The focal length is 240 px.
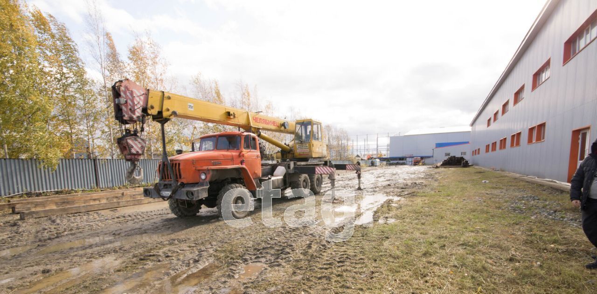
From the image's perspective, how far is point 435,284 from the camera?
2674 millimetres

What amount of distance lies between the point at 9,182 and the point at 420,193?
16.2m

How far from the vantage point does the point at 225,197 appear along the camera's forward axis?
6098 millimetres

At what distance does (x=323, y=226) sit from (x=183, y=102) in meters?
4.67

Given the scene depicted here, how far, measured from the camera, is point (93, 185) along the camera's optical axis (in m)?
12.3

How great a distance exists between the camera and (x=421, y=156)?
58.8m

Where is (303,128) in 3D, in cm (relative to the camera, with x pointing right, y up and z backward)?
(21, 78, -997)

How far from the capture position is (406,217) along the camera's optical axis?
5.38 metres

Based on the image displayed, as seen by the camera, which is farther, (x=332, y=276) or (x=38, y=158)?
(x=38, y=158)

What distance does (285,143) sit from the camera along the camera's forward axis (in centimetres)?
1072

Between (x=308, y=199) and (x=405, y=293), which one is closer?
(x=405, y=293)

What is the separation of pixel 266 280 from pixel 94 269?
2799 millimetres

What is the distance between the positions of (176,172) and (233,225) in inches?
75.5

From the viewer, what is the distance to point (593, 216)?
3.00m

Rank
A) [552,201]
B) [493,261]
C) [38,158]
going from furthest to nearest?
[38,158]
[552,201]
[493,261]

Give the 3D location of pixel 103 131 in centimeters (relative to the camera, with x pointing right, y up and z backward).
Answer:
(-1100, 87, -1340)

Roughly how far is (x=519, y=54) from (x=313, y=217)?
17.5m

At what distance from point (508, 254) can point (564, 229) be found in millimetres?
1811

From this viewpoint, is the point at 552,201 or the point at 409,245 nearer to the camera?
the point at 409,245

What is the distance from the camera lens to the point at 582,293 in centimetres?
240

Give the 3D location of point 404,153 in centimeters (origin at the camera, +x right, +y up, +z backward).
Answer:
(2748, -182, -6184)

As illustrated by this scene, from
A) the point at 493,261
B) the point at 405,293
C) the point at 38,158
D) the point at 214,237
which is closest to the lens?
the point at 405,293

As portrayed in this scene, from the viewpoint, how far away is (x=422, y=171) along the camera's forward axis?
23.0 metres
